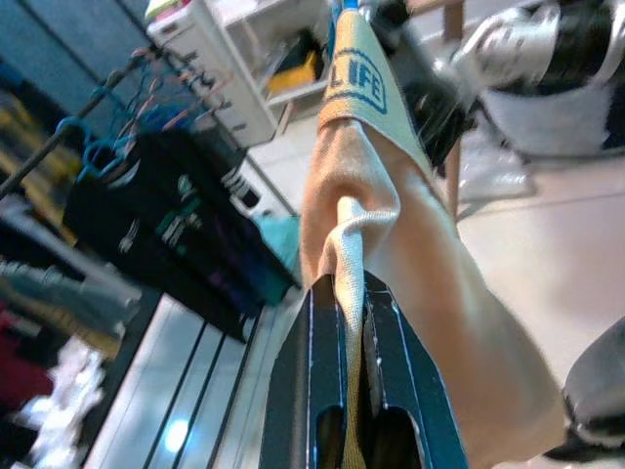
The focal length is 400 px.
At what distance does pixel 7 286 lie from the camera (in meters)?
0.67

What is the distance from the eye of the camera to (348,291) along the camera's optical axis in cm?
8.3

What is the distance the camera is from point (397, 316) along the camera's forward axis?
0.08 m

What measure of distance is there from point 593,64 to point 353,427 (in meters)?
0.39

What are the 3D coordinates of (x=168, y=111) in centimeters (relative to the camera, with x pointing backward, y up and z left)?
(-101.8, 31.4, 37.9)

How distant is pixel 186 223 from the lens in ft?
3.17

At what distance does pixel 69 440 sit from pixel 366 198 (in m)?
1.53

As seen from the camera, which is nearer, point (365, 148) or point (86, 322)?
point (365, 148)

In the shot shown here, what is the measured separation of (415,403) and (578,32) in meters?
0.38

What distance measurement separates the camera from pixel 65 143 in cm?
85.8

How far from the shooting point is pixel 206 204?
3.241 ft

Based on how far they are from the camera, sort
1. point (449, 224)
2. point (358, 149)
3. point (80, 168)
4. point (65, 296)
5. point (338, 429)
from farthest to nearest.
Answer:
point (80, 168), point (65, 296), point (449, 224), point (358, 149), point (338, 429)

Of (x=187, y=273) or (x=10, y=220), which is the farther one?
(x=187, y=273)

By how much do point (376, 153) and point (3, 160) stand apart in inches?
35.69

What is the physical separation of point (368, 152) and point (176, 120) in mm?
1000

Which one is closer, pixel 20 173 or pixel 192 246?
pixel 20 173

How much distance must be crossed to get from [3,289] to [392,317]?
0.81 metres

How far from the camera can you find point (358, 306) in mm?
82

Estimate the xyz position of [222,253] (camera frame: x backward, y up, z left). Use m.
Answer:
(-1.032, -0.053, 0.243)

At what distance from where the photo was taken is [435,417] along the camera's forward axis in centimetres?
6.4

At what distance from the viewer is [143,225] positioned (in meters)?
0.92

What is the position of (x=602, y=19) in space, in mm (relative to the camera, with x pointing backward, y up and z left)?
(-314, 171, -230)

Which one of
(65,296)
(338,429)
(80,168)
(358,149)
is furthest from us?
(80,168)
